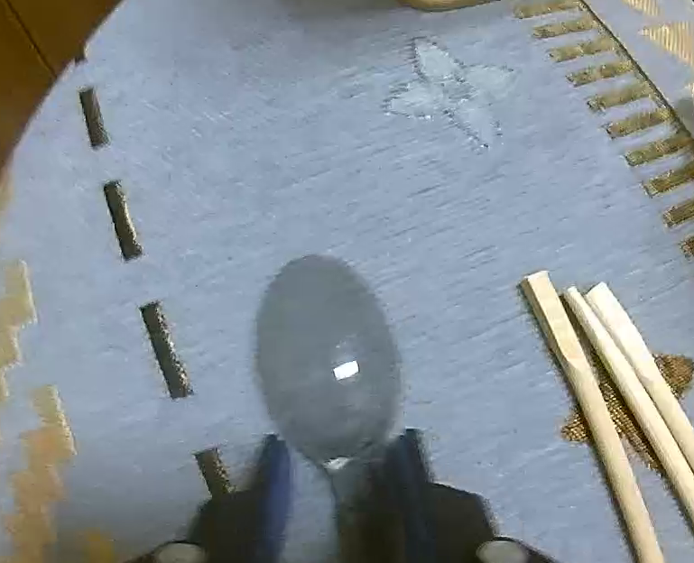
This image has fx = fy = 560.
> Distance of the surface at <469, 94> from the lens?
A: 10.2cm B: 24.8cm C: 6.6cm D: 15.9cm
D
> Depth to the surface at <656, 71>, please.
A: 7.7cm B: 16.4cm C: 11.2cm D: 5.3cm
B
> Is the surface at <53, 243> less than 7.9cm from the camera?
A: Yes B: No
B
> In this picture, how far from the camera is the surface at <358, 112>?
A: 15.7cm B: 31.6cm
A
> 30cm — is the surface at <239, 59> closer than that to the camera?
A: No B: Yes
B
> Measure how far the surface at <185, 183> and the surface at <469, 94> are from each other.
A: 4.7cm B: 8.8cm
B
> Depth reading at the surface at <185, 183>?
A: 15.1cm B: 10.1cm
A
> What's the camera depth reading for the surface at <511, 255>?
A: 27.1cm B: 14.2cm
B
